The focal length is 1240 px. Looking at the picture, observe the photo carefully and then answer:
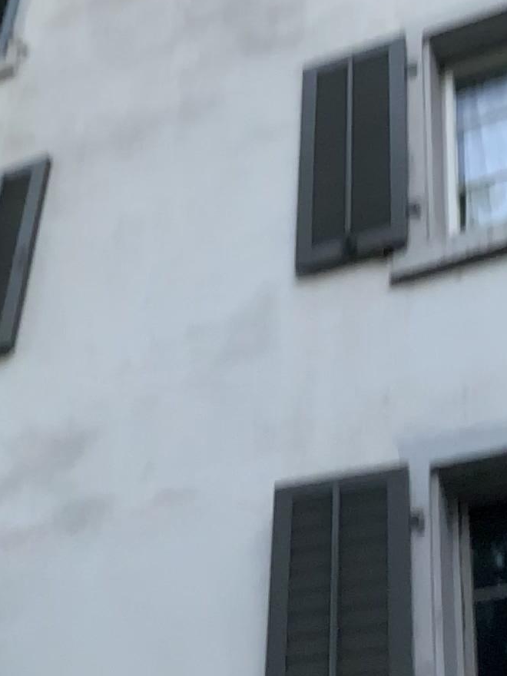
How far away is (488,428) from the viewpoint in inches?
184

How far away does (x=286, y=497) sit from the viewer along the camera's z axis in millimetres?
4791

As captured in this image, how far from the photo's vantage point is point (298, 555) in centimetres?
459

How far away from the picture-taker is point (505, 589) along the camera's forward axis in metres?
4.46
